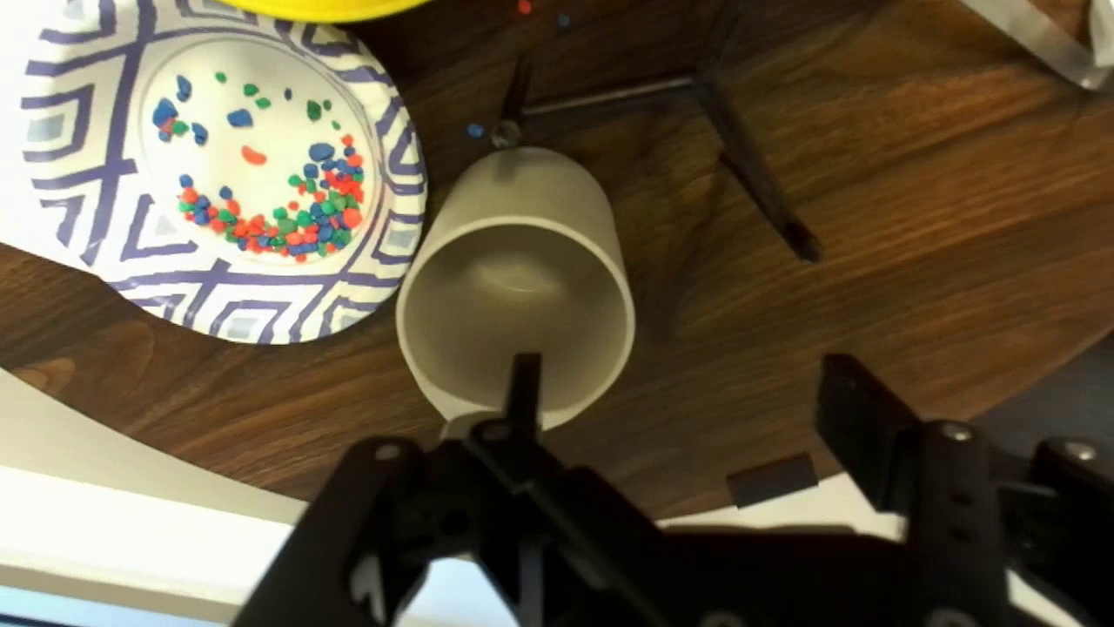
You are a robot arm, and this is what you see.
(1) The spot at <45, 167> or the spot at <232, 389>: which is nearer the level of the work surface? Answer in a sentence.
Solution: It's the spot at <232, 389>.
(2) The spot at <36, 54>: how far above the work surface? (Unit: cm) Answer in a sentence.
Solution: Its height is 4.2 centimeters.
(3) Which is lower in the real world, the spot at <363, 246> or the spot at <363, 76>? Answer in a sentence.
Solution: The spot at <363, 246> is lower.
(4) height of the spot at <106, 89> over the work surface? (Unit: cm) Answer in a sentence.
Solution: Its height is 2.4 centimeters.
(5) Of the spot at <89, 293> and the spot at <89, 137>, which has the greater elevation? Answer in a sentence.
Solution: The spot at <89, 137> is higher.
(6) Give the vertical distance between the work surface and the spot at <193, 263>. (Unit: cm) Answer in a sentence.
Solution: Its height is 1.9 centimeters.
